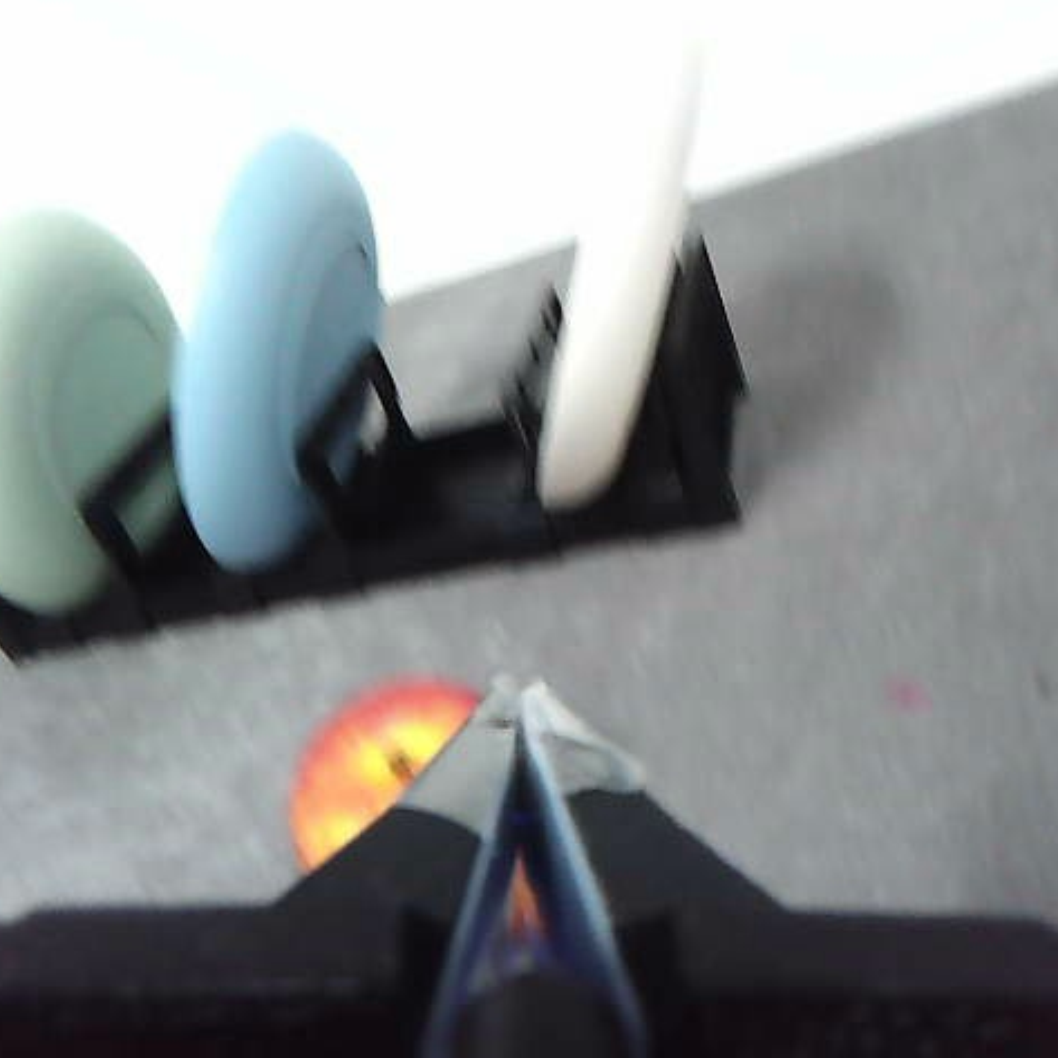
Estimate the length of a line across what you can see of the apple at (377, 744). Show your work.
Actual span ≈ 5.8 cm
Edge pixels: (291, 831), (441, 681)
Span in pixels = √((441 − 291)² + (831 − 681)²) = 212 px
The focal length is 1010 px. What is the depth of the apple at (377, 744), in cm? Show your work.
Depth = focal length × actual span ÷ span in pixels = 1010 × 5.8 ÷ 212 = 27.6 cm
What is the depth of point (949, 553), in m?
0.35
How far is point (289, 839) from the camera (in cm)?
35.3
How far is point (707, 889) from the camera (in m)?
0.08
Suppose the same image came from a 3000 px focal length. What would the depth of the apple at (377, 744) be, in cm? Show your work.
Depth = focal length × actual span ÷ span in pixels = 3000 × 5.8 ÷ 212 = 82.1 cm
